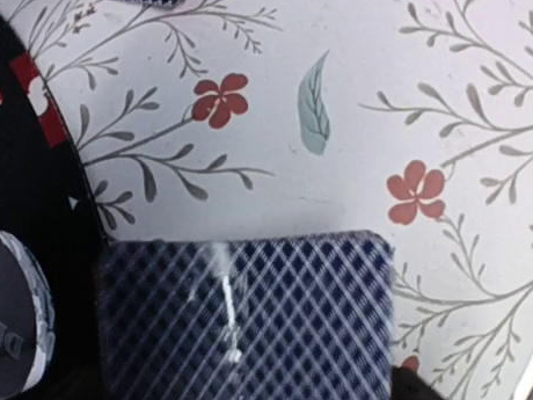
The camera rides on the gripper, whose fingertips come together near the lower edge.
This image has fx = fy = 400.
Query: From the wrist cam's point of view, where is the bowed blue-backed playing card at pixel (247, 364) relative to the gripper's aim, horizontally and vertically (cm)?
Result: 0.1 cm to the right, then 2.2 cm up
